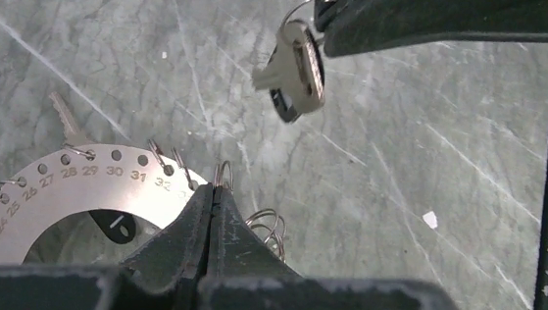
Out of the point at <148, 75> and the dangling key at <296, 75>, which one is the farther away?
point at <148, 75>
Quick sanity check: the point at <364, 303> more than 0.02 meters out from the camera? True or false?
true
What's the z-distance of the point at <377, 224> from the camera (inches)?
9.8
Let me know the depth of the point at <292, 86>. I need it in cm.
11.1
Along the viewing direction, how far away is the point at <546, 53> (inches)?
12.3
